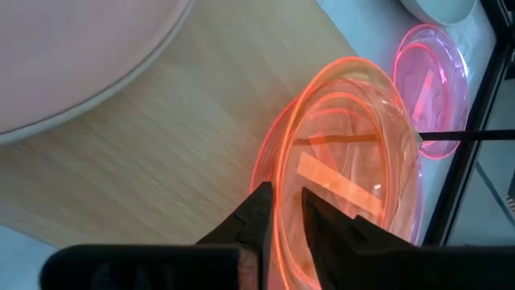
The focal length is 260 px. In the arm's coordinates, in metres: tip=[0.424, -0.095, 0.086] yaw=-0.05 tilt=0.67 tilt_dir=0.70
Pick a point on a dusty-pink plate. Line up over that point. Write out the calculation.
Dusty-pink plate: at (79, 45)
Spot straight below the gripper: (239, 186)
Gap right in the image ≈ -0.077 m
Gap up in the image ≈ 0.060 m
Image right, in the arm's axes = (cos(yaw), sin(yaw)) = (cos(-0.05), sin(-0.05)) = (0.999, -0.050)
Image up, in the arm's axes = (-sin(yaw), cos(yaw)) = (0.050, 0.999)
Move = gap right × image right + gap up × image up = -0.077 × (0.999, -0.050) + 0.060 × (0.050, 0.999) = (-0.074, 0.064) m
New position = tip + move = (0.424, -0.095) + (-0.074, 0.064) = (0.350, -0.031) m
Distance to move = √((-0.074)² + 0.064²) = 0.098 m
Already lined up (within 0.02 m)? 0.098 ≥ 0.02, so no
